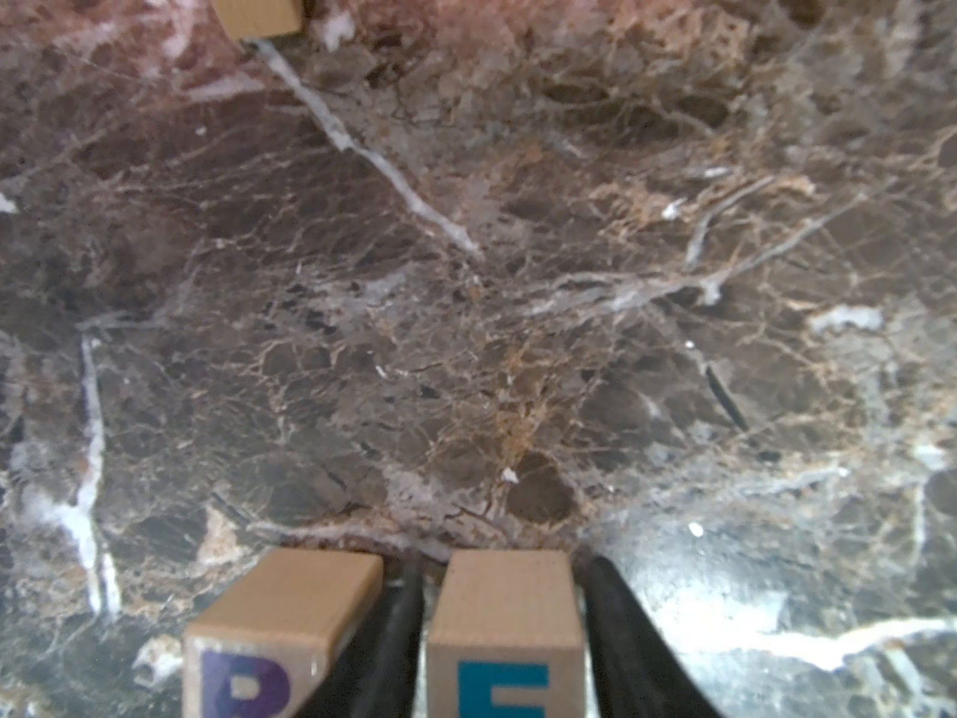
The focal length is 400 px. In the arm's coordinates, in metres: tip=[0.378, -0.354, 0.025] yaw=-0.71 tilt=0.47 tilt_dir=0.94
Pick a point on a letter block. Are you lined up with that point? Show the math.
Letter block: at (505, 634)
Spot straight below the gripper: (498, 575)
Offset right in the image: about 0.002 m
Offset up in the image: about 0.002 m
Image right, in the arm's axes = (cos(yaw), sin(yaw)) = (cos(-0.71), sin(-0.71)) = (0.758, -0.652)
Image up, in the arm's axes = (-sin(yaw), cos(yaw)) = (0.652, 0.758)
Move = offset right * image right + offset up * image up = 0.002 * (0.758, -0.652) + 0.002 * (0.652, 0.758) = (0.003, 0.000) m
Goal = tip + move = (0.378, -0.354) + (0.003, 0.000) = (0.381, -0.354) m
Distance to move = sqrt(0.003^2 + 0.000^2) = 0.003 m
Lined up (within 0.02 m)? 0.003 < 0.02, so yes
